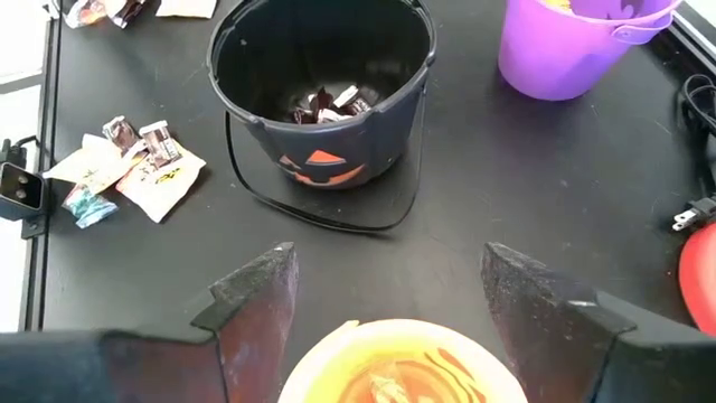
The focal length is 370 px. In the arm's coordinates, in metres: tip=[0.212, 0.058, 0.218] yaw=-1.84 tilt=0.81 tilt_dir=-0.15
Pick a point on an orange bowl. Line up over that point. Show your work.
Orange bowl: at (391, 364)
Where the gripper would land: (399, 313)
Error right in the picture: about -0.010 m
Error up in the picture: about -0.025 m
Picture right, in the arm's axes = (cos(yaw), sin(yaw)) = (cos(-1.84), sin(-1.84)) = (-0.266, -0.964)
Picture up, in the arm's axes = (-sin(yaw), cos(yaw)) = (0.964, -0.266)
Move = error right * picture right + error up * picture up = -0.010 * (-0.266, -0.964) + (-0.025) * (0.964, -0.266) = (-0.021, 0.016) m
Goal = tip + move = (0.212, 0.058) + (-0.021, 0.016) = (0.191, 0.074) m
Distance to move = sqrt((-0.021)^2 + 0.016^2) = 0.026 m
Lined up already (within 0.02 m)? 0.026 >= 0.02, so no
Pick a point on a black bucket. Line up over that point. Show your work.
Black bucket: at (322, 91)
Where the gripper would land: (399, 313)
Error right in the picture: about -0.074 m
Error up in the picture: about 0.249 m
Picture right, in the arm's axes = (cos(yaw), sin(yaw)) = (cos(-1.84), sin(-1.84)) = (-0.266, -0.964)
Picture up, in the arm's axes = (-sin(yaw), cos(yaw)) = (0.964, -0.266)
Move = error right * picture right + error up * picture up = -0.074 * (-0.266, -0.964) + 0.249 * (0.964, -0.266) = (0.260, 0.005) m
Goal = tip + move = (0.212, 0.058) + (0.260, 0.005) = (0.472, 0.063) m
Distance to move = sqrt(0.260^2 + 0.005^2) = 0.260 m
Lined up already (within 0.02 m)? 0.260 >= 0.02, so no
